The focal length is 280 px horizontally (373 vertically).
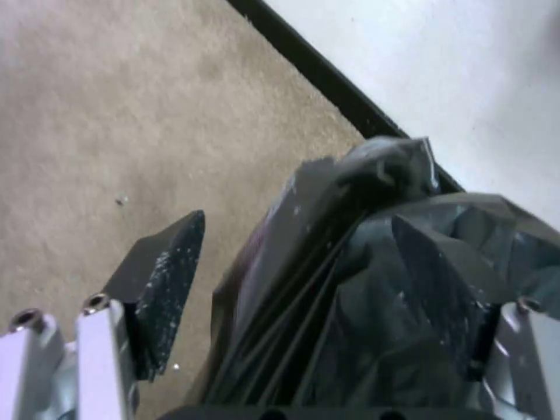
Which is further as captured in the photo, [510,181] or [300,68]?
[300,68]

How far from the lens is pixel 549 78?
346 mm

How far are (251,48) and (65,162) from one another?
1.251 feet

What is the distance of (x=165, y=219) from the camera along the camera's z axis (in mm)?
438

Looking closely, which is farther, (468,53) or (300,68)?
(300,68)

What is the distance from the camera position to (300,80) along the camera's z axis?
23.36 inches

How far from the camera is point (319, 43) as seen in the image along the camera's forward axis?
0.552 metres

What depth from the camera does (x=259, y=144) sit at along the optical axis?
20.37 inches

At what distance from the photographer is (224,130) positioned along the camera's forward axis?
1.691 ft

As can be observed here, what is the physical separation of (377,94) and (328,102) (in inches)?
3.99

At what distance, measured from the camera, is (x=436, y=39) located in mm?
412

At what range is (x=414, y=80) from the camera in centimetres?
46.1

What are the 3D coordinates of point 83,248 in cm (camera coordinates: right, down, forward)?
(-28.5, 4.2, 40.6)

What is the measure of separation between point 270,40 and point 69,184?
0.435 metres

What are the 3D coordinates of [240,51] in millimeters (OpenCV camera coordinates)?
(-85, -253, 599)

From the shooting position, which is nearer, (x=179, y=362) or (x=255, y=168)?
(x=179, y=362)

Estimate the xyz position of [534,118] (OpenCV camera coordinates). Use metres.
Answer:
(0.340, -0.092, 0.374)

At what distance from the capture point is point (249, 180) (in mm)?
486

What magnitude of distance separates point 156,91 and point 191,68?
0.079m

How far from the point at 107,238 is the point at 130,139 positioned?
138mm

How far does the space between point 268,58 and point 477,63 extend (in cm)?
37.9
